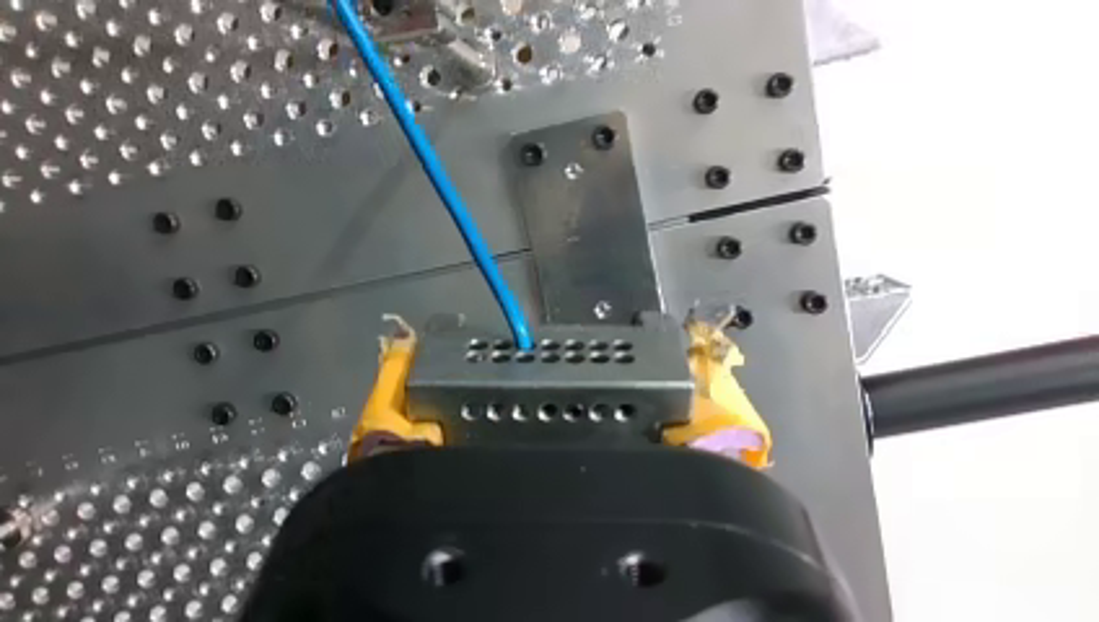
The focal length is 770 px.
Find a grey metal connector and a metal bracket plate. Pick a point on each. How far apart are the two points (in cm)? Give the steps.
Grey metal connector: at (548, 390), depth ≈ 11.6 cm
Metal bracket plate: at (584, 221), depth ≈ 33.1 cm
Offset in the image plane ≈ 5.5 cm
Depth offset = 33.1 - 11.6 = 21.5 cm
Straight-line distance = sqrt(offset in the image plane^2 + depth offset^2) = sqrt(5.5^2 + 21.5^2) = 22.2 cm
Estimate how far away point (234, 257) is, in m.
0.354
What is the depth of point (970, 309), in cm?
36.0
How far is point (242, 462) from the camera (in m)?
0.374
